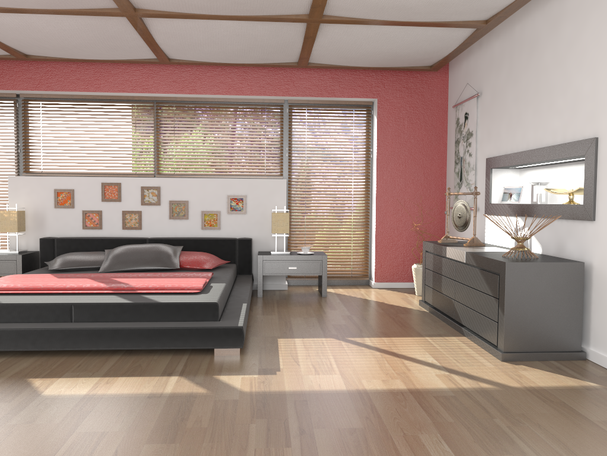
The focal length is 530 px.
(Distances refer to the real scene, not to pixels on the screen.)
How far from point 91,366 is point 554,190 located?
3.33 m

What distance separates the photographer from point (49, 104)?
5729 millimetres

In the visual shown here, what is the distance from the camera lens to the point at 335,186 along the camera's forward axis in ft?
19.7

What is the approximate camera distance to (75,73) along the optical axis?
556 cm

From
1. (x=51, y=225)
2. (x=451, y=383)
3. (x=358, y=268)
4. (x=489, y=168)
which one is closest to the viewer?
(x=451, y=383)

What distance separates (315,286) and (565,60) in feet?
11.2

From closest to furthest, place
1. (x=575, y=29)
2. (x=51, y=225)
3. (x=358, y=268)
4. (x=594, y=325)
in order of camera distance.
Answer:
1. (x=594, y=325)
2. (x=575, y=29)
3. (x=51, y=225)
4. (x=358, y=268)

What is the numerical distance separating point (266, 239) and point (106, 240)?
1648 millimetres

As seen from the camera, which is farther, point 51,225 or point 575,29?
point 51,225

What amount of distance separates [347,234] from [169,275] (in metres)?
2.34

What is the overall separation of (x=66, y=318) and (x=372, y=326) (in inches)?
85.6

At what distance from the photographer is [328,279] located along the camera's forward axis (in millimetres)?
6077

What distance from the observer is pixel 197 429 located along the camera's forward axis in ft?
7.29

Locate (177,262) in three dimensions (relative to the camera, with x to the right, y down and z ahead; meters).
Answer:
(-1.17, 0.32, 4.89)

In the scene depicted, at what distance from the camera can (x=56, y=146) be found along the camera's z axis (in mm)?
5758

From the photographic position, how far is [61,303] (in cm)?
333

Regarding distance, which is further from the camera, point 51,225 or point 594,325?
point 51,225

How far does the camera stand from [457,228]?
4.60 metres

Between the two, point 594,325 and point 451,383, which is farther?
point 594,325

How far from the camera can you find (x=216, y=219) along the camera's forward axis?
5642mm

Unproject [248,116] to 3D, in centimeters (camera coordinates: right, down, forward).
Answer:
(-62, -126, 594)

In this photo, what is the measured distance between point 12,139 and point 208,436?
16.0 ft

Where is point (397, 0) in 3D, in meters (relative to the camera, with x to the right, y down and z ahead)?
(0.64, -1.54, 3.56)
